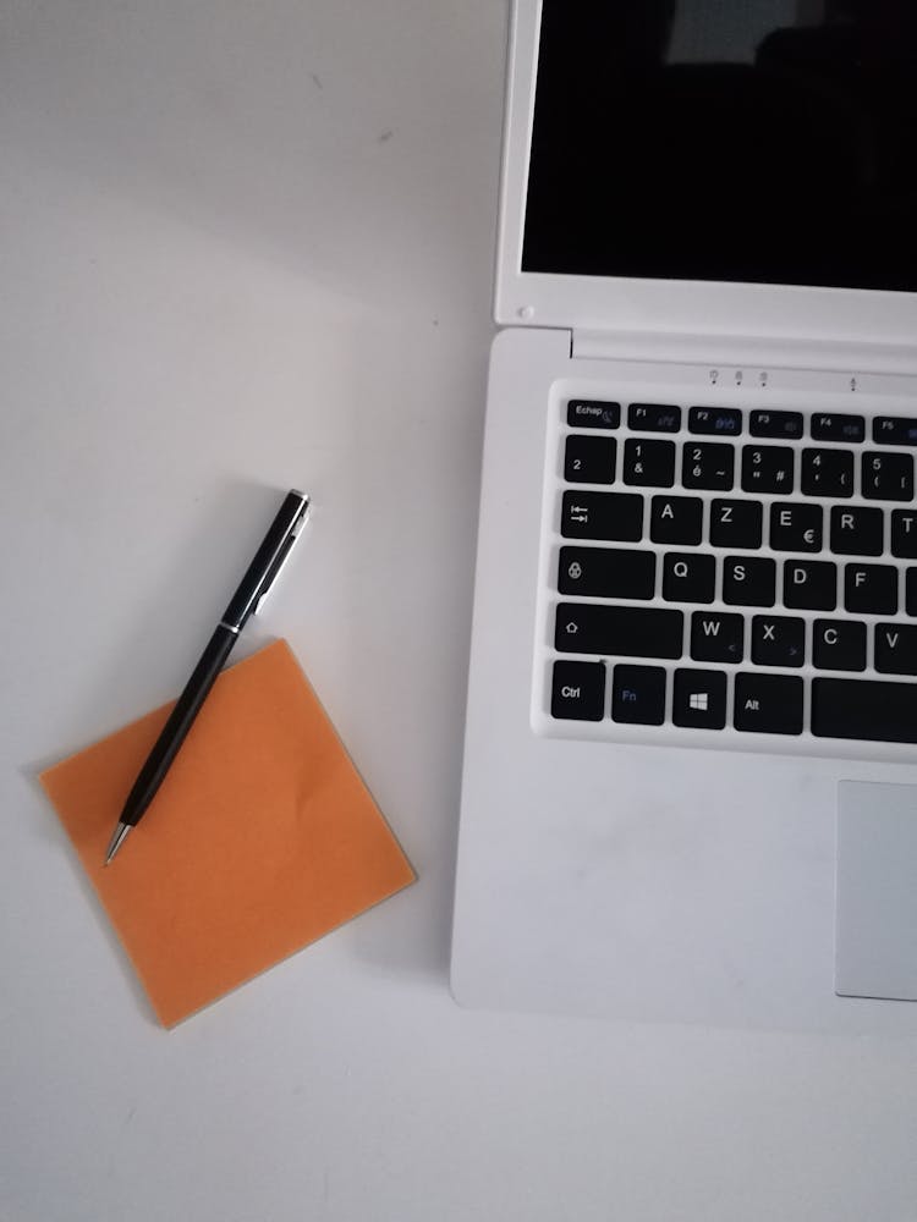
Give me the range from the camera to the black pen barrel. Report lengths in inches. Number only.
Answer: 17.0
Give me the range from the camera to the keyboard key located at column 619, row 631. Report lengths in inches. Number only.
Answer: 15.9
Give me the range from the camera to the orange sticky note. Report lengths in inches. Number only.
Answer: 17.0
